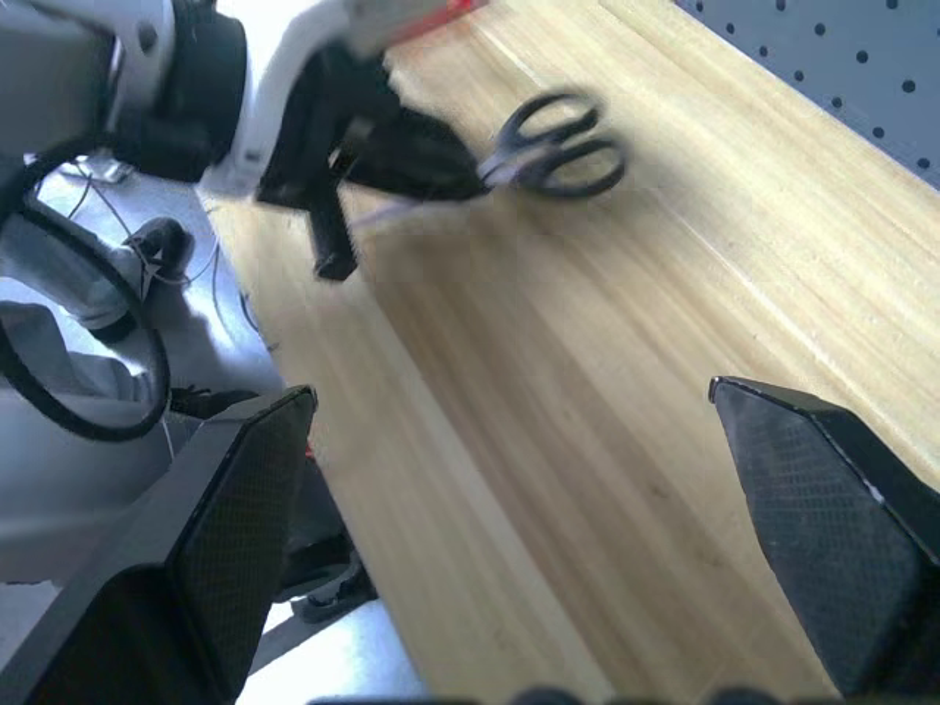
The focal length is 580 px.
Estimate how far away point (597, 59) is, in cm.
33.8
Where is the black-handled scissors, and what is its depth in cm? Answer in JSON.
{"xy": [552, 147], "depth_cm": 29.1}
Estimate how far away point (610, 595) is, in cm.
21.7
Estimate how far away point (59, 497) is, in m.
0.275
